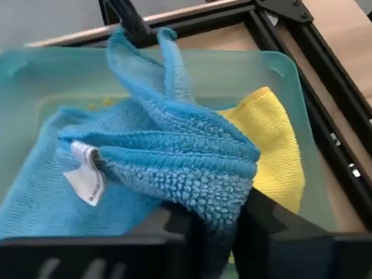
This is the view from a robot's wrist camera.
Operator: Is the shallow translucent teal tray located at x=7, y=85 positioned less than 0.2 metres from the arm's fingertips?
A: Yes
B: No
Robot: B
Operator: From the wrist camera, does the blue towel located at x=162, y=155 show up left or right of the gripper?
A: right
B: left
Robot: B
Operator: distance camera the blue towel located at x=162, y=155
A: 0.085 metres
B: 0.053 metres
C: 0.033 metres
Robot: A
